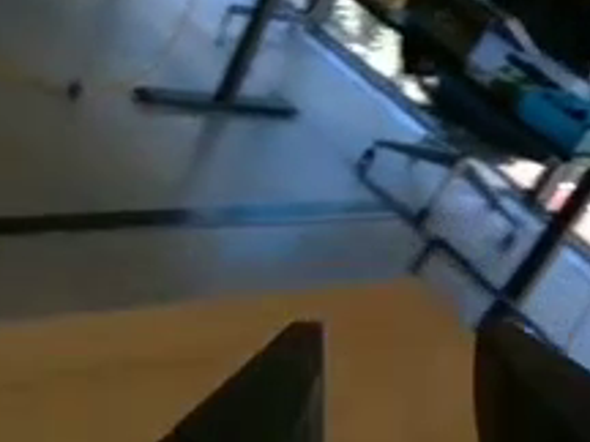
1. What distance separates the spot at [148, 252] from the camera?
I'd say 88.6 inches.
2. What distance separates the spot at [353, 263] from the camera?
I'd say 105.7 inches.
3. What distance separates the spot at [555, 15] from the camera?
I'd say 122.8 inches.
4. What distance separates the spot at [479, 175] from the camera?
I'd say 137.4 inches.
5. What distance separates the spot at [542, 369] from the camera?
I'd say 3.5 inches.
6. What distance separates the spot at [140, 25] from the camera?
I'd say 137.5 inches.
